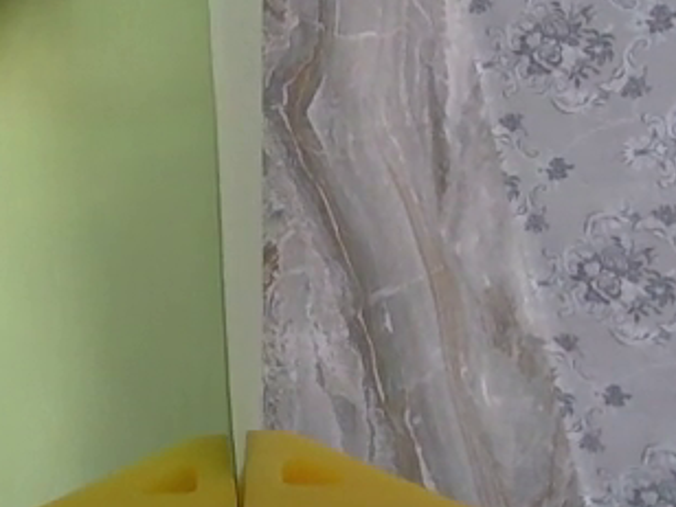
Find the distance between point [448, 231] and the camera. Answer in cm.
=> Somewhere near 39.2cm.
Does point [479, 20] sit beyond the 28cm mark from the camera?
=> yep
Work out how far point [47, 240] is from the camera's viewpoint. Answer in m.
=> The camera is 0.150m from point [47, 240].
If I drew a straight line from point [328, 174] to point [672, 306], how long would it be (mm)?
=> Best guess: 187mm.
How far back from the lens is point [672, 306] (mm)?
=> Maybe 422mm.
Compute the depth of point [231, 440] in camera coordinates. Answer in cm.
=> Its depth is about 8.9cm.
